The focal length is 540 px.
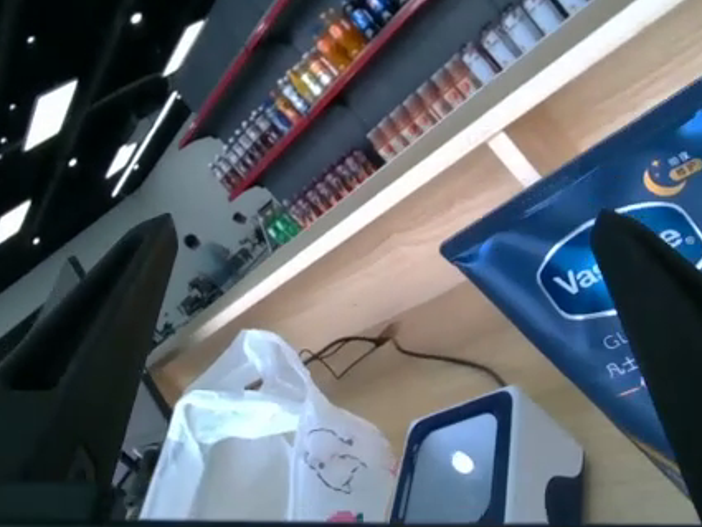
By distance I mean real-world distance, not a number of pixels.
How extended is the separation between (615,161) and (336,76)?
2.22 m

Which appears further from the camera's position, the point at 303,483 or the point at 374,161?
the point at 374,161

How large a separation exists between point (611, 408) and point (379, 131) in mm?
2194

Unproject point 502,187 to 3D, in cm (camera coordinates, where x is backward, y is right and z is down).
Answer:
(-54.6, 15.3, -7.6)

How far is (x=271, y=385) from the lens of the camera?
0.50 meters

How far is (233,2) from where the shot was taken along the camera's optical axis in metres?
2.45

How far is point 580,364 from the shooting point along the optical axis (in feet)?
0.59

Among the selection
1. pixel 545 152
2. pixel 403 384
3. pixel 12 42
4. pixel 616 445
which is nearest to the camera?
pixel 616 445

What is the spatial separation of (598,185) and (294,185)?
277.5 cm

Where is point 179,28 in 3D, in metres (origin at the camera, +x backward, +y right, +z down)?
(-4.894, -1.574, -2.148)

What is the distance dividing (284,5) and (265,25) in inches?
4.88

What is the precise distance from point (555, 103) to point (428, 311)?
1.006 ft

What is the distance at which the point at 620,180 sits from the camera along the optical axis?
0.501ft

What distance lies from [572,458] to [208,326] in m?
0.65

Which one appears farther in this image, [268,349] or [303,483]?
[268,349]

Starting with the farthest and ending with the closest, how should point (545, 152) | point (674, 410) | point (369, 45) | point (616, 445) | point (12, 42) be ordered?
point (12, 42)
point (369, 45)
point (545, 152)
point (616, 445)
point (674, 410)

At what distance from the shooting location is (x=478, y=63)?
1970mm

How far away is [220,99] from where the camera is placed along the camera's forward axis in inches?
105.60

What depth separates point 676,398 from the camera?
0.09 m

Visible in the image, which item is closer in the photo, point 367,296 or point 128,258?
point 128,258

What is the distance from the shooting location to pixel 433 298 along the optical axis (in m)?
0.70

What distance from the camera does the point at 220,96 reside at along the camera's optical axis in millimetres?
2641

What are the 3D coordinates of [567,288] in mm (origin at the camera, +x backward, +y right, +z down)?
(-173, 69, 8)
